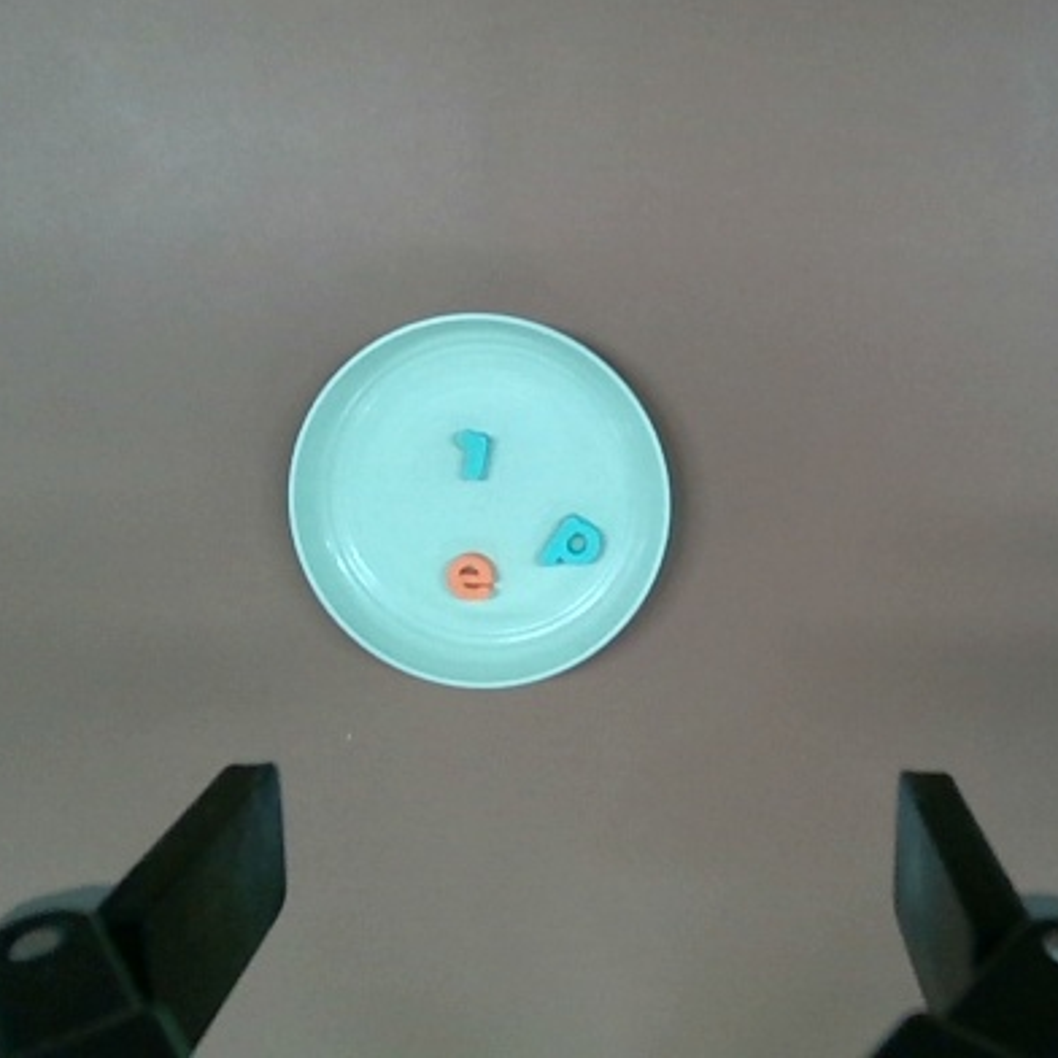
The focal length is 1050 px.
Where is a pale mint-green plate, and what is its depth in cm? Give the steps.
Pixel: (395, 492)
Endpoints: (290, 500), (667, 500)
Span in pixels = 667 - 290 = 377 px
Physical span ≈ 19.7 cm
Depth = focal length × physical span / span in pixels = 1050 × 19.7 / 377 = 54.9 cm
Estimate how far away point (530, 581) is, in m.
0.567
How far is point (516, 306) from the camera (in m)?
0.555
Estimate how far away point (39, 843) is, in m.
0.598
